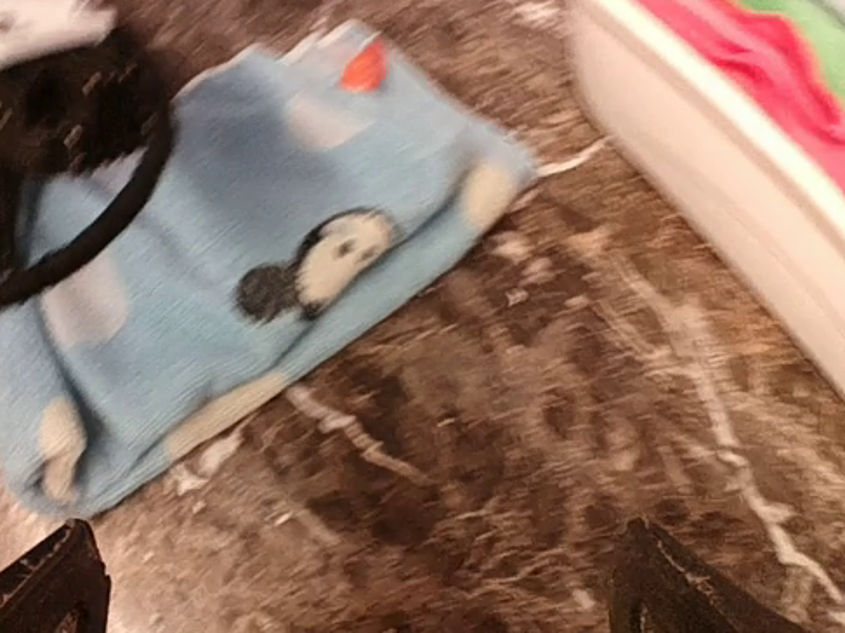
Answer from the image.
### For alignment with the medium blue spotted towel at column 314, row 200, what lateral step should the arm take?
left by 0.6 in

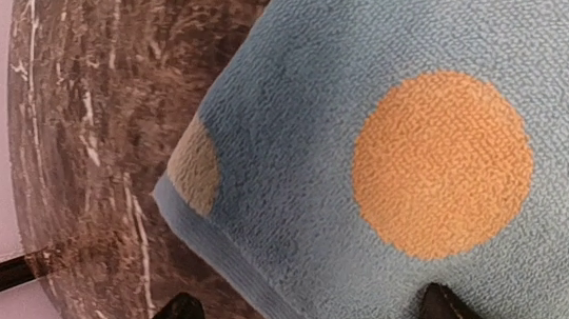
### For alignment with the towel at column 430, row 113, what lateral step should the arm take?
right by 1.1 in

